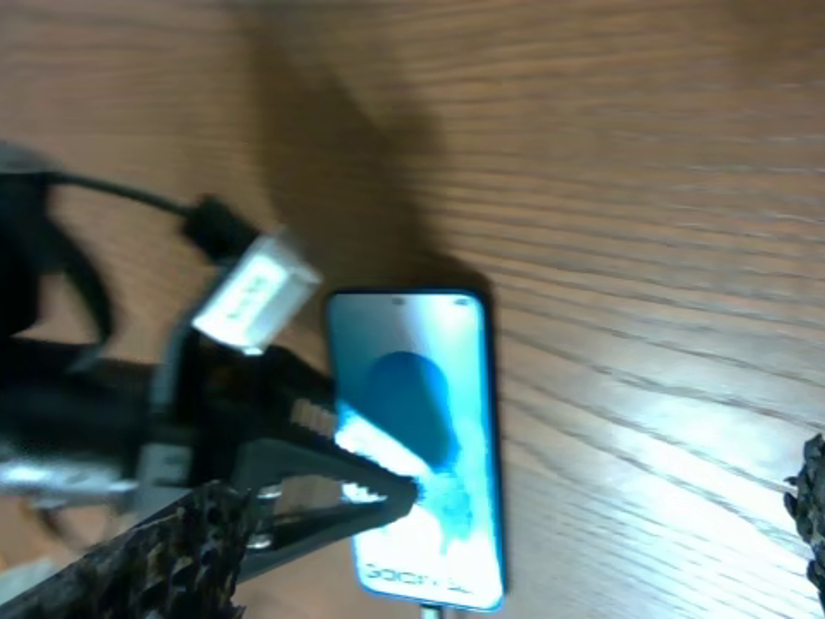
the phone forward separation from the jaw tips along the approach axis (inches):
5.6
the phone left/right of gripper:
left
